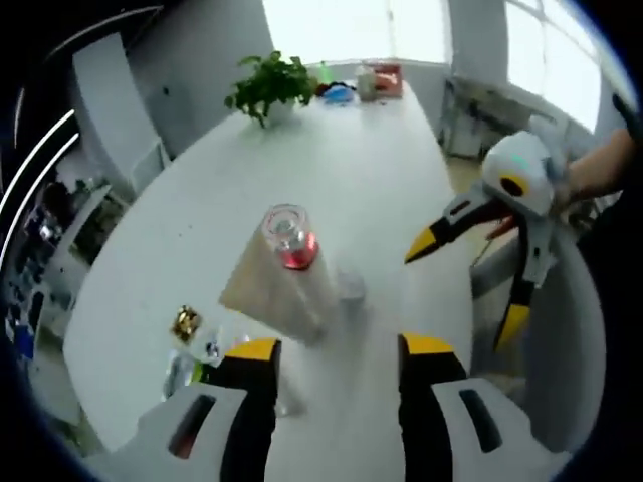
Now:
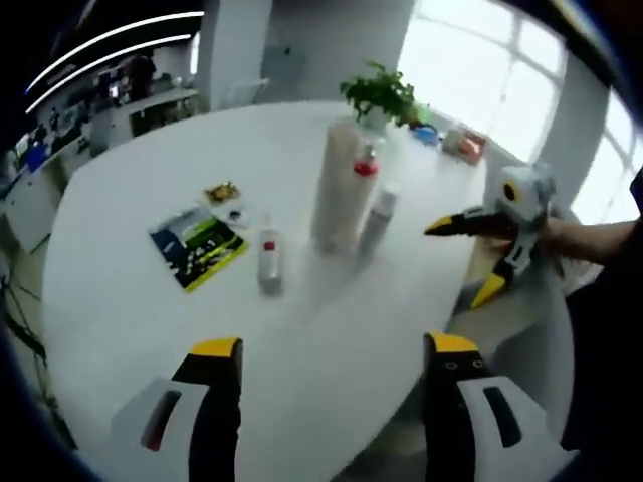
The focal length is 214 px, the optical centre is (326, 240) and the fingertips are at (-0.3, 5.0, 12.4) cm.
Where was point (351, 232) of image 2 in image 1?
[328, 306]
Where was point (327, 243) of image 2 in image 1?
[312, 333]
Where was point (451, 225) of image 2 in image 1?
[436, 242]
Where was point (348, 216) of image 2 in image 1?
[316, 300]
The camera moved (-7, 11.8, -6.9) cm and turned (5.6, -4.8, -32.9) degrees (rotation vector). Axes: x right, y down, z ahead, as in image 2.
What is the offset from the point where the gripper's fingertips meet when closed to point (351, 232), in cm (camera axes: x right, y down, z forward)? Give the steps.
In image 1: (328, 306)
Lens distortion: small
Without the rotation = (328, 306) rotated by (-5.6, 4.8, 32.9) degrees = (302, 323)
Disparity in y = 323 - 232 = 91 px
Pixels from centre = 323 - 240 = 83 px
Depth = (focal length × move down - pixels from centre × move ahead) / disparity = (214 × 11.8 - 83 × (-6.9)) / 91 = (2525.2 - (-572.7)) / 91 = 3097.9 / 91 = 34.0 cm
Right of the camera = (x - centre x) × depth / focal length = (351 - 326) × 34.0 / 214 = 4.0 cm
Down from the camera = (y - centre y) × depth / focal length = (232 - 240) × 34.0 / 214 = -1.3 cm
Offset = (right, down, depth) - fingertips = (4.0, -1.3, 34.0) - (-0.3, 5.0, 12.4) = (4.3, -6.3, 21.6) cm
Would the fingertips close on that exact spot? no
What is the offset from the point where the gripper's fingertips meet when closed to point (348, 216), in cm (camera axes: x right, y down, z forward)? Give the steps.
In image 1: (316, 300)
Lens distortion: small
Without the rotation = (316, 300) rotated by (-5.6, 4.8, 32.9) degrees = (295, 311)
Disparity in y = 311 - 216 = 95 px
Pixels from centre = 311 - 240 = 71 px
Depth = (focal length × move down - pixels from centre × move ahead) / disparity = (214 × 11.8 - 71 × (-6.9)) / 95 = (2525.2 - (-489.9)) / 95 = 3015.1 / 95 = 31.7 cm
Right of the camera = (x - centre x) × depth / focal length = (348 - 326) × 31.7 / 214 = 3.3 cm
Down from the camera = (y - centre y) × depth / focal length = (216 - 240) × 31.7 / 214 = -3.6 cm
Offset = (right, down, depth) - fingertips = (3.3, -3.6, 31.7) - (-0.3, 5.0, 12.4) = (3.6, -8.6, 19.3) cm
Would the fingertips close on that exact spot? no
